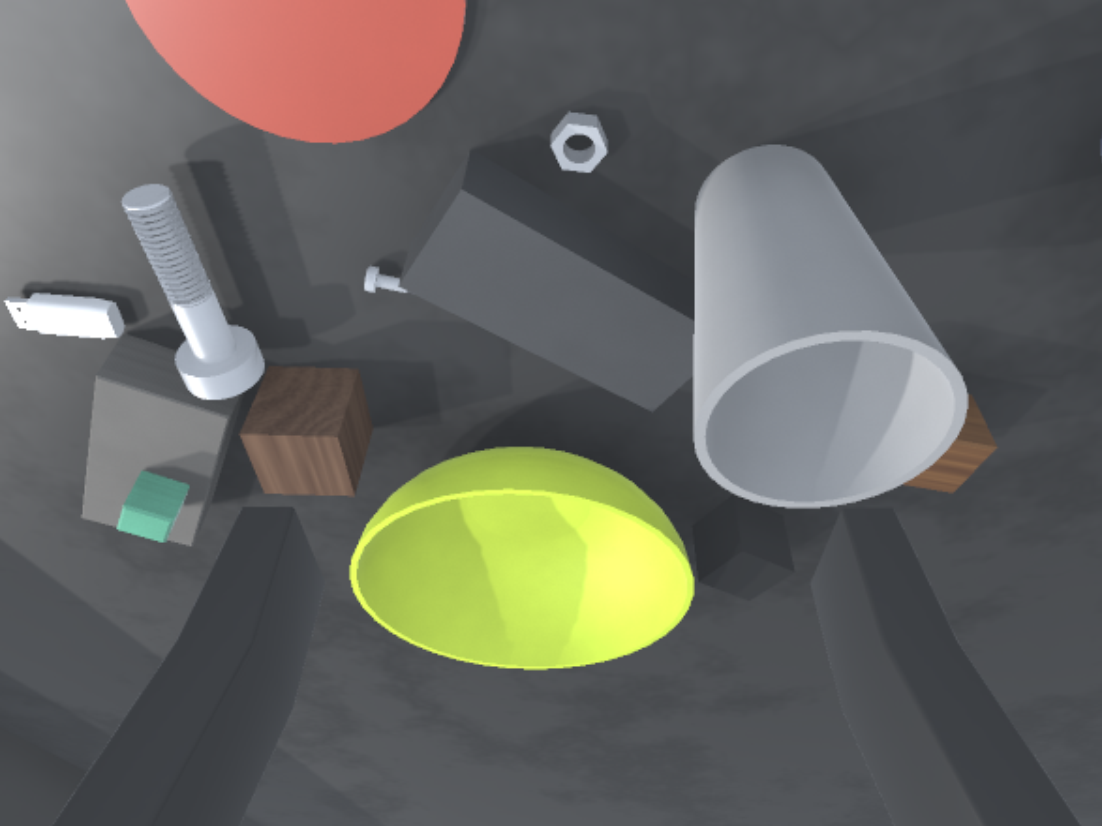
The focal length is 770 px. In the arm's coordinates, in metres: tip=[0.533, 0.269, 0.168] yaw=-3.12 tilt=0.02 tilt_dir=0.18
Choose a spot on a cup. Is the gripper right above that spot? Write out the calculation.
Cup: at (795, 295)
Where the gripper would land: (581, 69)
Error right in the image ≈ 0.053 m
Error up in the image ≈ -0.018 m
Image right, in the arm's axes = (cos(yaw), sin(yaw)) = (cos(-3.12), sin(-3.12)) = (-1.000, -0.022)
Image up, in the arm's axes = (-sin(yaw), cos(yaw)) = (0.022, -1.000)
Move = error right · image right + error up · image up = 0.053 · (-1.000, -0.022) + (-0.018) · (0.022, -1.000) = (-0.053, 0.017) m
New position = tip + move = (0.533, 0.269) + (-0.053, 0.017) = (0.480, 0.286) m
Length of the move = √((-0.053)² + 0.017²) = 0.056 m
Lined up (within 0.02 m)? 0.056 ≥ 0.02, so no
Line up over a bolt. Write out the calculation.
Bolt: at (380, 280)
Where the gripper would land: (581, 69)
Error right in the image ≈ -0.075 m
Error up in the image ≈ -0.078 m
Image right, in the arm's axes = (cos(yaw), sin(yaw)) = (cos(-3.12), sin(-3.12)) = (-1.000, -0.022)
Image up, in the arm's axes = (-sin(yaw), cos(yaw)) = (0.022, -1.000)
Move = error right · image right + error up · image up = -0.075 · (-1.000, -0.022) + (-0.078) · (0.022, -1.000) = (0.073, 0.080) m
New position = tip + move = (0.533, 0.269) + (0.073, 0.080) = (0.606, 0.349) m
Length of the move = √(0.073² + 0.080²) = 0.108 m
Already lined up (within 0.02 m)? 0.108 ≥ 0.02, so no
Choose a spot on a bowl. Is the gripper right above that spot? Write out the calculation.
Bowl: at (522, 562)
Where the gripper would land: (581, 69)
Error right in the image ≈ -0.028 m
Error up in the image ≈ -0.268 m
Image right, in the arm's axes = (cos(yaw), sin(yaw)) = (cos(-3.12), sin(-3.12)) = (-1.000, -0.022)
Image up, in the arm's axes = (-sin(yaw), cos(yaw)) = (0.022, -1.000)
Move = error right · image right + error up · image up = -0.028 · (-1.000, -0.022) + (-0.268) · (0.022, -1.000) = (0.022, 0.269) m
New position = tip + move = (0.533, 0.269) + (0.022, 0.269) = (0.555, 0.538) m
Length of the move = √(0.022² + 0.269²) = 0.270 m
Lined up (within 0.02 m)? 0.270 ≥ 0.02, so no
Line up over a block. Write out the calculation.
Block: at (554, 284)
Where the gripper would land: (581, 69)
Error right in the image ≈ -0.008 m
Error up in the image ≈ -0.064 m
Image right, in the arm's axes = (cos(yaw), sin(yaw)) = (cos(-3.12), sin(-3.12)) = (-1.000, -0.022)
Image up, in the arm's axes = (-sin(yaw), cos(yaw)) = (0.022, -1.000)
Move = error right · image right + error up · image up = -0.008 · (-1.000, -0.022) + (-0.064) · (0.022, -1.000) = (0.007, 0.064) m
New position = tip + move = (0.533, 0.269) + (0.007, 0.064) = (0.540, 0.333) m
Length of the move = √(0.007² + 0.064²) = 0.064 m
Already lined up (within 0.02 m)? 0.064 ≥ 0.02, so no
